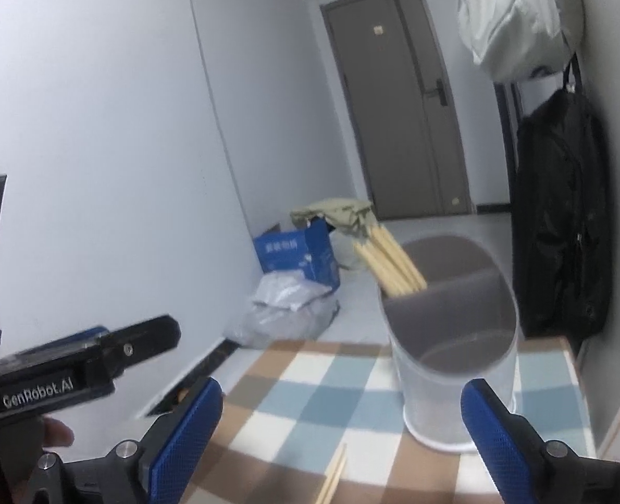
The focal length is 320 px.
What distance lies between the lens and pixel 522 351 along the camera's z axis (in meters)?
0.322

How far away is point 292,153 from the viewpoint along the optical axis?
1.908m

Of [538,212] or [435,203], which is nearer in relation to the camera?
[538,212]

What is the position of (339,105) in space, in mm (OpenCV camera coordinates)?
(217, -1231, 2475)

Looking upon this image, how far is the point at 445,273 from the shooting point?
0.275 m

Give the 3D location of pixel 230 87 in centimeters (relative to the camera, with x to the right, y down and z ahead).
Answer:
(-42.1, -84.8, 145.8)

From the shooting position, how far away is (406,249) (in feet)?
0.926

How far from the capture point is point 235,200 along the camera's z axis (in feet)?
4.806

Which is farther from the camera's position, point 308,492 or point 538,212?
point 538,212

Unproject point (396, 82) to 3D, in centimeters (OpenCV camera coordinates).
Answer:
(64.4, -136.8, 223.6)

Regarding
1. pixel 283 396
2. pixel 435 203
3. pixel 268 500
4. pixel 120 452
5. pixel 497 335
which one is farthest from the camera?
pixel 435 203

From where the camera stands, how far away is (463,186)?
7.535ft

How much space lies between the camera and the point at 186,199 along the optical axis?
1224 mm

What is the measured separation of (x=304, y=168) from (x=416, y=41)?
4.584ft

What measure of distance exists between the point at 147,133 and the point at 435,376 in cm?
125.5

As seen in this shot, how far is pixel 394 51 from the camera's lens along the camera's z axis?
2139mm

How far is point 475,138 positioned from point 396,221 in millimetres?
950

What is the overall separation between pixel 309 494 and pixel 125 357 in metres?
0.227

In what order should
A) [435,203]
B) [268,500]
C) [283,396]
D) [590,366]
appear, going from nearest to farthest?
[268,500], [283,396], [590,366], [435,203]

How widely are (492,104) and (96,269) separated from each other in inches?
100.61

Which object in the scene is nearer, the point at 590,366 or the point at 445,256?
the point at 445,256

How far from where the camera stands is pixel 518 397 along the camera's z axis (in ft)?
0.854

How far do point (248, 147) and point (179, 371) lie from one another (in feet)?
3.627
